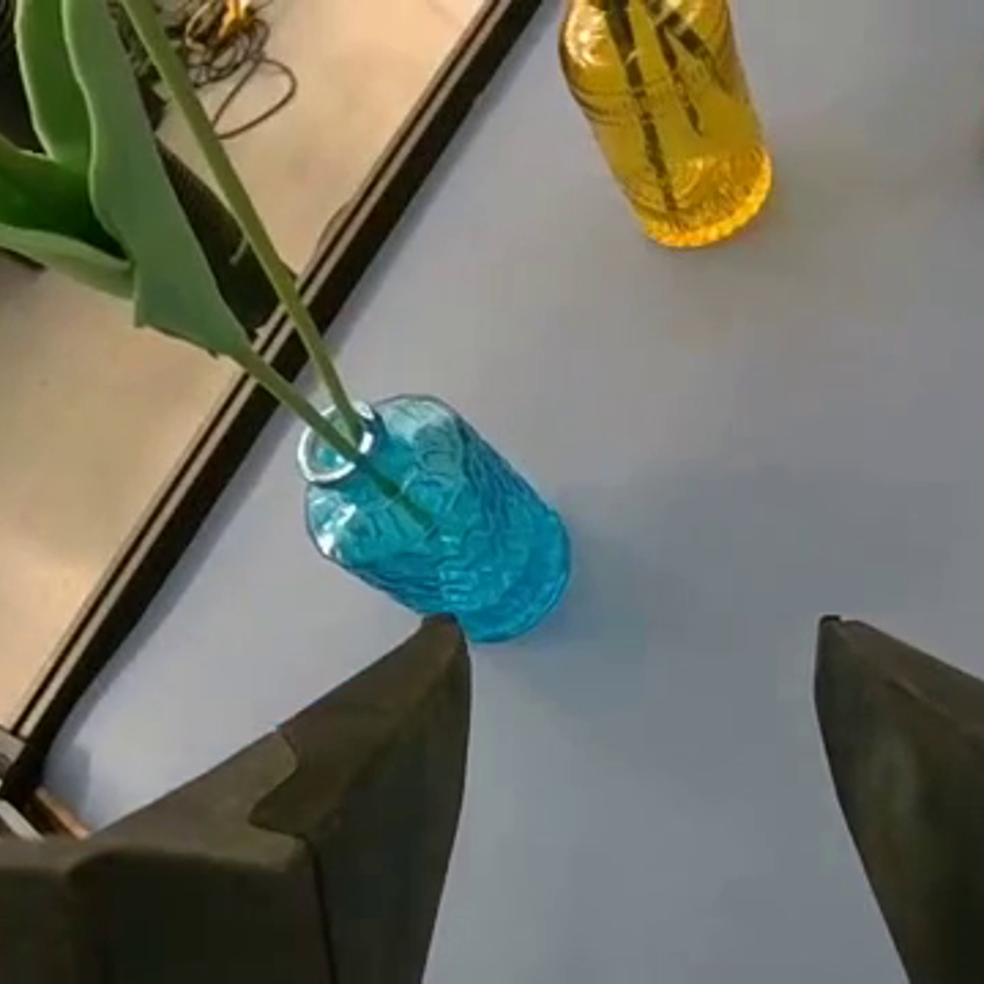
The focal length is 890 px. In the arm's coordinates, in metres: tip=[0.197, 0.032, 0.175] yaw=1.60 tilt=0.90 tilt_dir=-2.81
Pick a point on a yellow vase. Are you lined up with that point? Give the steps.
Yellow vase: at (651, 56)
Spot straight below the gripper: (823, 843)
Offset right in the picture ≈ -0.015 m
Offset up in the picture ≈ 0.249 m
Picture right, in the arm's axes = (cos(yaw), sin(yaw)) = (cos(1.60), sin(1.60)) = (-0.029, 1.000)
Picture up, in the arm's axes = (-sin(yaw), cos(yaw)) = (-1.000, -0.029)
Move = offset right * picture right + offset up * picture up = -0.015 * (-0.029, 1.000) + 0.249 * (-1.000, -0.029) = (-0.249, -0.022) m
New position = tip + move = (0.197, 0.032) + (-0.249, -0.022) = (-0.052, 0.010) m
Length of the move = sqrt((-0.249)^2 + (-0.022)^2) = 0.250 m
Lined up (within 0.02 m)? 0.250 >= 0.02, so no
